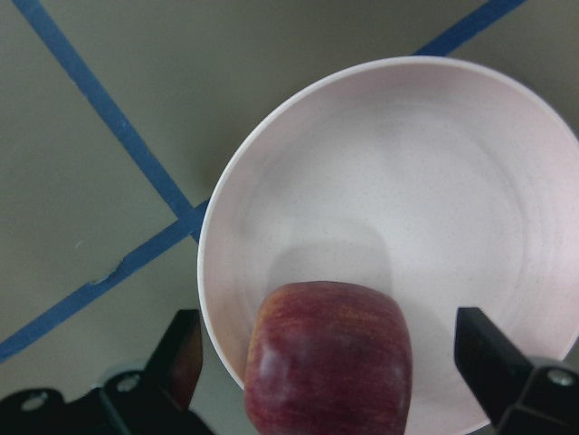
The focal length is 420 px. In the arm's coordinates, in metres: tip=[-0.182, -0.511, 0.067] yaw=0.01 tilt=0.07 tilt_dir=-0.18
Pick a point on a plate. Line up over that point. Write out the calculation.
Plate: pixel (434, 181)
Where the gripper would land: (322, 300)
Gap right in the picture ≈ 0.062 m
Gap up in the picture ≈ 0.041 m
Picture right, in the arm's axes = (cos(yaw), sin(yaw)) = (cos(0.01), sin(0.01)) = (1.000, 0.010)
Picture up, in the arm's axes = (-sin(yaw), cos(yaw)) = (-0.010, 1.000)
Move = gap right × picture right + gap up × picture up = 0.062 × (1.000, 0.010) + 0.041 × (-0.010, 1.000) = (0.062, 0.042) m
New position = tip + move = (-0.182, -0.511) + (0.062, 0.042) = (-0.120, -0.469) m
Length of the move = √(0.062² + 0.042²) = 0.075 m
Already lined up (within 0.02 m)? 0.075 ≥ 0.02, so no
